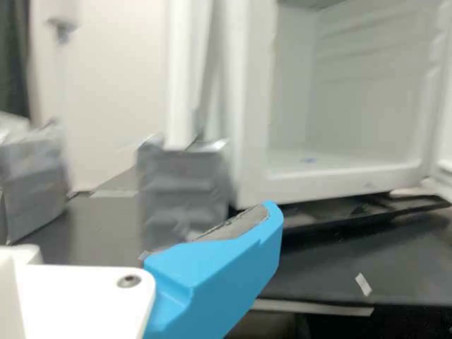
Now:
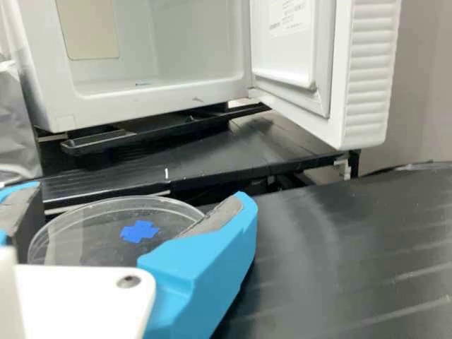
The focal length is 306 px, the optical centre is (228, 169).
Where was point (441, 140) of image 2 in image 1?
out of view
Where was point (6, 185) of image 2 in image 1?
hidden
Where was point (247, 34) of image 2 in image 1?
[434, 121]
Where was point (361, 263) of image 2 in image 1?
out of view
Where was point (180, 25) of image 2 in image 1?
[344, 101]
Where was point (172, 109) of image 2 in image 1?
[344, 194]
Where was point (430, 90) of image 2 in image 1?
out of view
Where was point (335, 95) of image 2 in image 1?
out of view
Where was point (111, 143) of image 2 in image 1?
[293, 228]
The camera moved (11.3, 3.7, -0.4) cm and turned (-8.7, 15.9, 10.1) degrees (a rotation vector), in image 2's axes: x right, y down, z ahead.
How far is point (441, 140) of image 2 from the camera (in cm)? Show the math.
Same point in image 1: out of view, so can't triangulate
Depth ≈ 36.4 cm
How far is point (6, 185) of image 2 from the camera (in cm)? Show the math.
Same point in image 1: hidden, so can't triangulate
Depth ≈ 32.2 cm
